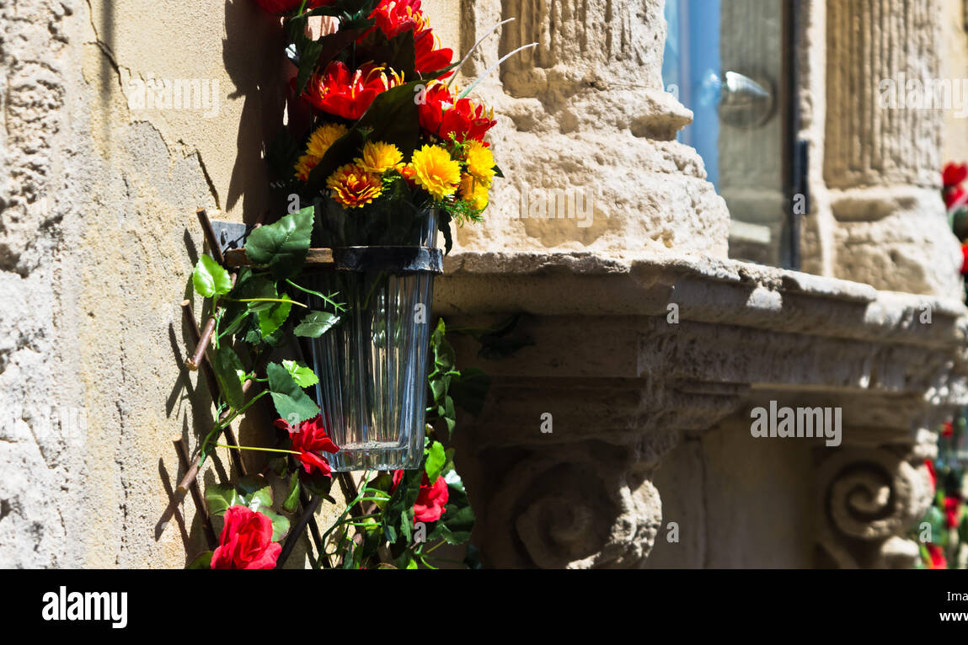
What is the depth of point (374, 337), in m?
3.621
